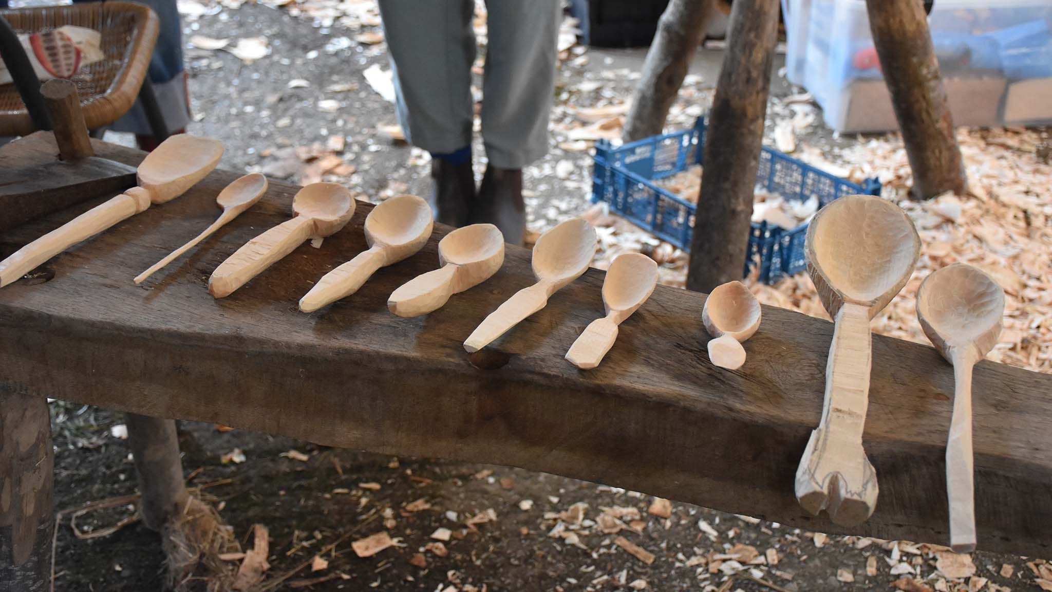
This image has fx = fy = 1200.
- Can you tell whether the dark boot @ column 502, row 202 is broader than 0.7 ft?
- Nope
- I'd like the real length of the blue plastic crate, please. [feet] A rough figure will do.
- Approximately 2 ft
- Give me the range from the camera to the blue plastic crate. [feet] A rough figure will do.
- Approximately 7 ft
